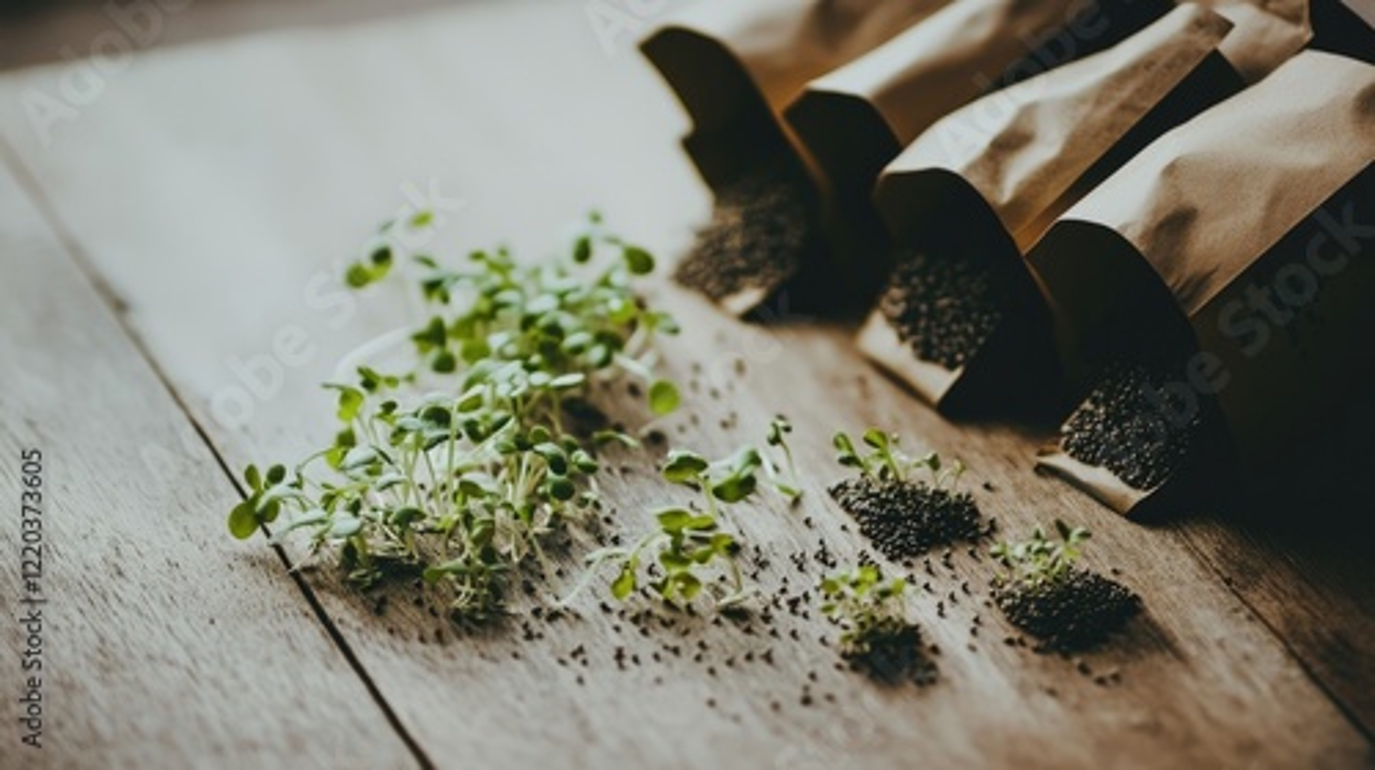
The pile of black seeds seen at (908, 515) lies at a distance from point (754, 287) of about 113 millimeters.
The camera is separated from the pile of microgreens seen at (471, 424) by 588 millimeters.
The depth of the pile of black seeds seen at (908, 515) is 589 millimeters.
